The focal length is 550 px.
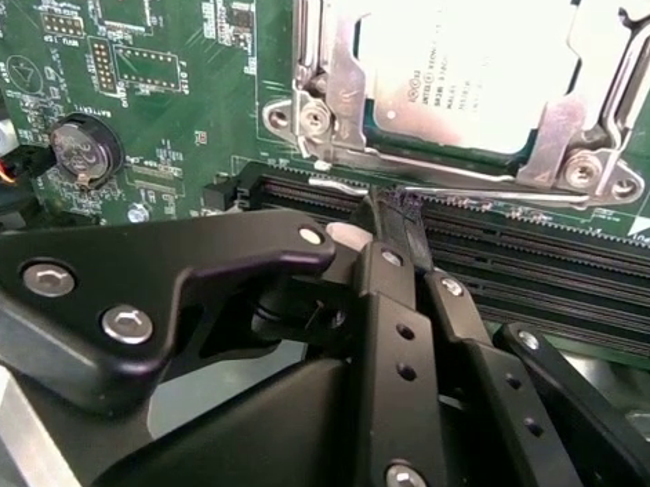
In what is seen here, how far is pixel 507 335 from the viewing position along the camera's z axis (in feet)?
0.39

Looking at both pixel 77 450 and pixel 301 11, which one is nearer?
pixel 77 450

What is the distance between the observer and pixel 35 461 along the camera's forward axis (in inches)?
2.65

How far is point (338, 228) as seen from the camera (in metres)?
0.13

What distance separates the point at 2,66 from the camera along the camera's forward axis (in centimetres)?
17.5

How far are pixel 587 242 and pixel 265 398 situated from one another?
110mm

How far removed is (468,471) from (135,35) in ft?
0.46

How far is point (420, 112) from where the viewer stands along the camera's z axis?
0.13 meters

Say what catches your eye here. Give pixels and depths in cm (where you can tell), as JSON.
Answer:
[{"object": "thin wire lever", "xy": [362, 188]}, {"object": "round coin battery", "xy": [80, 148], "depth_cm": 17.7}, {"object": "cpu cover", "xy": [624, 48], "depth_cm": 11.5}]

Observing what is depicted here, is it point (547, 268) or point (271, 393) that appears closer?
point (271, 393)

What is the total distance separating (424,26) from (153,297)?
0.278ft

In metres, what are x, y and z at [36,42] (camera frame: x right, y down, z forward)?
(-0.086, -0.060, 0.166)

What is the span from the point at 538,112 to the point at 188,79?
0.10 m

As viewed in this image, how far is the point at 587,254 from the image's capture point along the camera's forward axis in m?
0.15

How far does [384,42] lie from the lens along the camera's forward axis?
12.7cm

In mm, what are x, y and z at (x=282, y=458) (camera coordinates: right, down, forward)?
(-5, 27, 69)

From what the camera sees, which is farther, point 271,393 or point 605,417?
point 605,417

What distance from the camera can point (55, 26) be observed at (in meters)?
0.16
